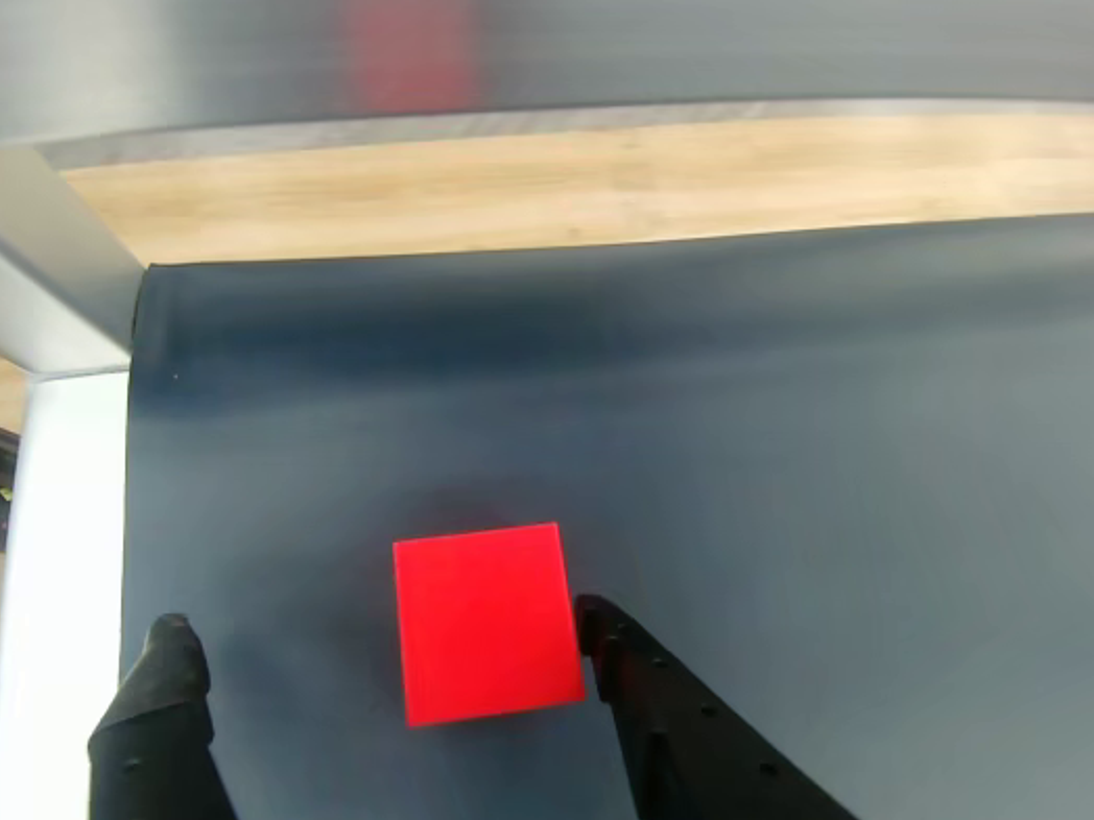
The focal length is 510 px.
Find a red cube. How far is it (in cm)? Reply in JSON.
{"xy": [485, 622], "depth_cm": 8.8}
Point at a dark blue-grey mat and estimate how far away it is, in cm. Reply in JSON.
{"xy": [836, 493], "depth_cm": 13.0}
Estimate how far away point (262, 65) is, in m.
0.065
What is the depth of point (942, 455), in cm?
13.5
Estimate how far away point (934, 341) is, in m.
0.144
